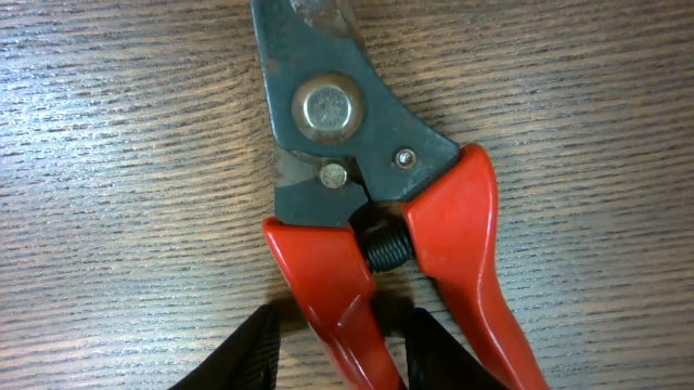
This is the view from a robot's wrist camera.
Work out how far the point at (24,92) is from the camera's viewpoint.
(A) 41 millimeters (B) 153 millimeters (C) 79 millimeters
C
Find the depth of the point at (523,228).
(A) 54 millimeters (B) 93 millimeters
B
Could you estimate how far the point at (579,115) is from the camera?
(A) 138 millimeters (B) 86 millimeters
B
Is the point at (647,166) less than 190 millimeters out from the lens?
(A) No (B) Yes
B
Compute the depth of the point at (662,185) in camera coordinates.
(A) 92 millimeters (B) 49 millimeters
A
Compute the depth of the point at (658,220) in camera coordinates.
(A) 24 millimeters (B) 95 millimeters (C) 48 millimeters (D) 12 millimeters
B
What is the Euclidean distance between the point at (24,92) and the point at (579,115)?
(A) 131 millimeters (B) 93 millimeters (C) 184 millimeters (D) 66 millimeters
A
